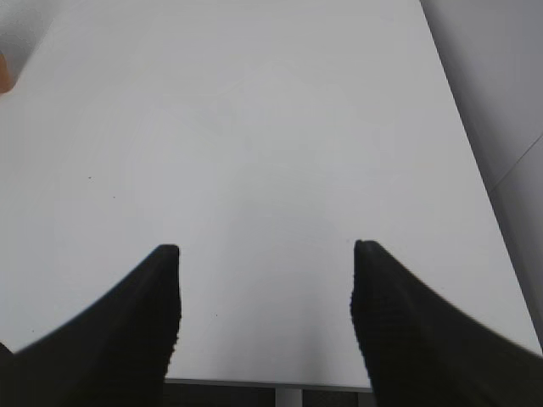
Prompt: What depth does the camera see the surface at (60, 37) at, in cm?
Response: Its depth is about 50 centimeters.

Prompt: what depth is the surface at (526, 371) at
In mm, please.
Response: It's roughly 63 millimeters from the lens.

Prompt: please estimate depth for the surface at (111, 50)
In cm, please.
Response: Roughly 50 centimeters.

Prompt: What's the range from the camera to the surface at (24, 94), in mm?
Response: Close to 438 millimeters.

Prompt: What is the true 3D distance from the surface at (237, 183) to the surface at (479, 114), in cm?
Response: They're about 33 centimeters apart.

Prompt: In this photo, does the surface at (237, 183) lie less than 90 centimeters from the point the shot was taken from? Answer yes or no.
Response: yes

